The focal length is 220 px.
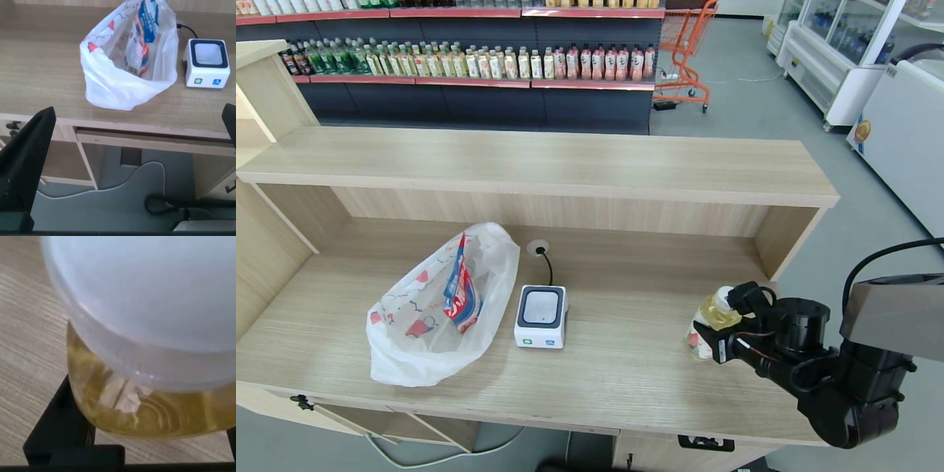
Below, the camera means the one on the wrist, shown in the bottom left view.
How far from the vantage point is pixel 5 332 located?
21.3 cm

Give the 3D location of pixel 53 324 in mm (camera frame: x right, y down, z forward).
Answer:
(-61, -29, 209)

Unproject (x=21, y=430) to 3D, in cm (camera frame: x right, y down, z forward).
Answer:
(-7.9, 6.3, 18.1)

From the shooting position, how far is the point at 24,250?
24.4cm

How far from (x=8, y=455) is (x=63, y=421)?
13.1 cm

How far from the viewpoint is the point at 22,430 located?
181mm

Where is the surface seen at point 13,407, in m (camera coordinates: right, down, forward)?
(-0.088, 0.045, 0.189)

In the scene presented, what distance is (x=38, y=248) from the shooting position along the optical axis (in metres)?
0.243

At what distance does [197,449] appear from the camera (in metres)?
0.160

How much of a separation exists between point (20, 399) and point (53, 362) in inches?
1.61

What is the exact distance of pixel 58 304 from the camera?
216mm

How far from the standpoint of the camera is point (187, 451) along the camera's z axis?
0.161 meters

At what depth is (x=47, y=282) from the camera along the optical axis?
22.6 cm

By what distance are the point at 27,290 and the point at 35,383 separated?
0.323 ft

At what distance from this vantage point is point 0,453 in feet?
0.582

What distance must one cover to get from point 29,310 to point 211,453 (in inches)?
8.16

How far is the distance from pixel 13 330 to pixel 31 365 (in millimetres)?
43
